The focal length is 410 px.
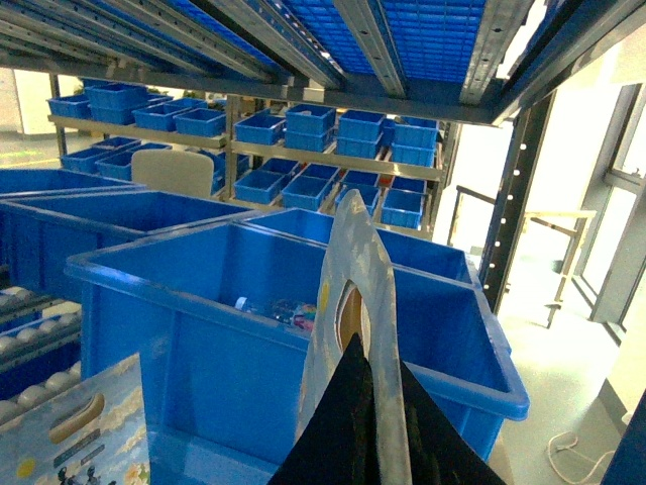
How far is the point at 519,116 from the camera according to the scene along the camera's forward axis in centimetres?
77.4

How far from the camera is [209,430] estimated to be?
0.423 metres

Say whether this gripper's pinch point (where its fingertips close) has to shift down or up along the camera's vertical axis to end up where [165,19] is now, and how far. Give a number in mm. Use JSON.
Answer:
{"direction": "up", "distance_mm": 347}

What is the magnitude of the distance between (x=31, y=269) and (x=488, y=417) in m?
0.853

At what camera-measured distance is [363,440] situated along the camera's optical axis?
6.5 cm

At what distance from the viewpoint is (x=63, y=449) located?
28.0 centimetres

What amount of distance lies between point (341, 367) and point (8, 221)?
943 millimetres

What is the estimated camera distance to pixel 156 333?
16.23 inches

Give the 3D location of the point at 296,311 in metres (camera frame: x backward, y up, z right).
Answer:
(-0.693, -0.106, -0.056)

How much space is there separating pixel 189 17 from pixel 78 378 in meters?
0.548

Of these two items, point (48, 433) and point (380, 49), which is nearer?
point (48, 433)

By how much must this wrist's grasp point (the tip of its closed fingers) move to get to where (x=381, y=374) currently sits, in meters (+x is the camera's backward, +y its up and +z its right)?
(0.023, -0.001, 0.001)

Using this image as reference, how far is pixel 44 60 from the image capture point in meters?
0.913

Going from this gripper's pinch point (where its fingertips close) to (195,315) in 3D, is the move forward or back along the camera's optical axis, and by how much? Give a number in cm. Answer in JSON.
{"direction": "forward", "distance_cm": 28.3}

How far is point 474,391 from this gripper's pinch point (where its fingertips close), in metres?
0.279

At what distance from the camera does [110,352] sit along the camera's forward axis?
0.437m

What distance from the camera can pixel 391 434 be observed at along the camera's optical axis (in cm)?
6.9

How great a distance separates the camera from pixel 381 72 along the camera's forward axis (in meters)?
0.657

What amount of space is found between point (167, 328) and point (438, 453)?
0.391 m

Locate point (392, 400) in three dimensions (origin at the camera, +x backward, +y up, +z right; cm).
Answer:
(-7.3, -2.7, 1.2)

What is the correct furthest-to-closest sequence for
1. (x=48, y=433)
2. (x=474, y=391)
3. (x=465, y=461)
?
(x=474, y=391)
(x=48, y=433)
(x=465, y=461)

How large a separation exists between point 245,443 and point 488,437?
0.237 m

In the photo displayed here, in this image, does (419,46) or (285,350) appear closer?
(285,350)

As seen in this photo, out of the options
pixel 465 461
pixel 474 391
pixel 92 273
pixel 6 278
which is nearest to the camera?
pixel 465 461

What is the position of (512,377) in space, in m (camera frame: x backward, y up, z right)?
(-0.371, -0.119, 0.171)

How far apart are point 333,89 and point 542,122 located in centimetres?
42.3

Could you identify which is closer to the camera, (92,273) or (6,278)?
(92,273)
